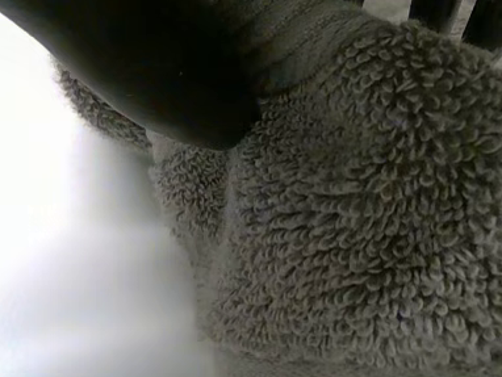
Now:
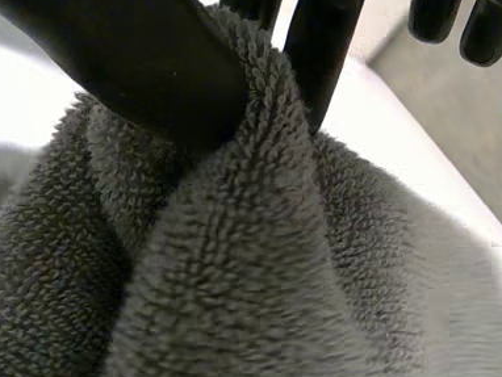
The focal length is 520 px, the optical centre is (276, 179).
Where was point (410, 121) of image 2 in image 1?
out of view
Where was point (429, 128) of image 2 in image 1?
out of view
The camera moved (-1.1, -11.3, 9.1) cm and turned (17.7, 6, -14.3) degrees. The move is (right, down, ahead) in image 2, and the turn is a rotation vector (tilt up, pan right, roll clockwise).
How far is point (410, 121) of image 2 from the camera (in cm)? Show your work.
In image 1: out of view, so can't triangulate
Depth by eye ~ 83.4 cm
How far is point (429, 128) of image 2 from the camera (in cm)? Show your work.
In image 1: out of view, so can't triangulate
Depth by eye ~ 83.6 cm
